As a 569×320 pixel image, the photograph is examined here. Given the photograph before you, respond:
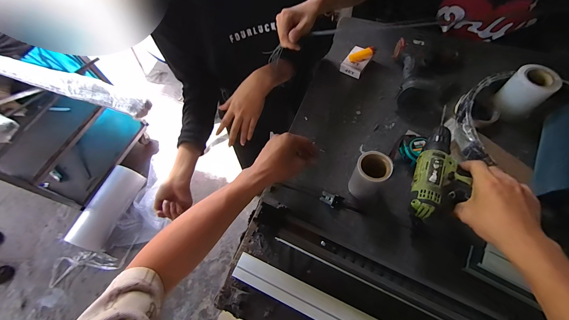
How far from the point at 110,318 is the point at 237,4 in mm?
580

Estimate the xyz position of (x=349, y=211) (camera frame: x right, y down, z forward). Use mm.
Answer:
(132, 105, 520)

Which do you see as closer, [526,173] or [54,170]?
[526,173]

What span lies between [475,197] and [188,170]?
0.57m

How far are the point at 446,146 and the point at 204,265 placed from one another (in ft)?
5.15

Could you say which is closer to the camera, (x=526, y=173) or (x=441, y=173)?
(x=441, y=173)

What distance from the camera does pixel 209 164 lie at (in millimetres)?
2112

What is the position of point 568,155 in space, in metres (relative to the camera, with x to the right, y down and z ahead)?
(0.519, -0.008, 0.467)

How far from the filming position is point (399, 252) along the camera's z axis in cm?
48.6

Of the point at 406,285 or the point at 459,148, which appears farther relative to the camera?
the point at 459,148

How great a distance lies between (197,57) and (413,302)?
26.19 inches

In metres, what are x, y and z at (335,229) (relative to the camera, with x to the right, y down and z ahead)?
(0.103, 0.139, 0.512)

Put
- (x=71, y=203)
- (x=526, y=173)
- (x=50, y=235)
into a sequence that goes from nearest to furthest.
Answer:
1. (x=526, y=173)
2. (x=71, y=203)
3. (x=50, y=235)

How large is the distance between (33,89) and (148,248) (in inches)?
78.98

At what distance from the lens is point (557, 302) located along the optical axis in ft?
0.92

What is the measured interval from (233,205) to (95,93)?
635mm

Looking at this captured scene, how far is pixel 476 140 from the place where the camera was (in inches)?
20.38

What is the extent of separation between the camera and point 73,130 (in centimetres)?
160.7

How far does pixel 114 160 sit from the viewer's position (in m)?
1.98

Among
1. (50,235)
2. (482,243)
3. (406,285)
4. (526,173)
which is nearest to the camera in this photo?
(406,285)

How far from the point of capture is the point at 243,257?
488mm

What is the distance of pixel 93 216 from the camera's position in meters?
1.79

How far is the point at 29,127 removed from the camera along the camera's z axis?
139.6 cm
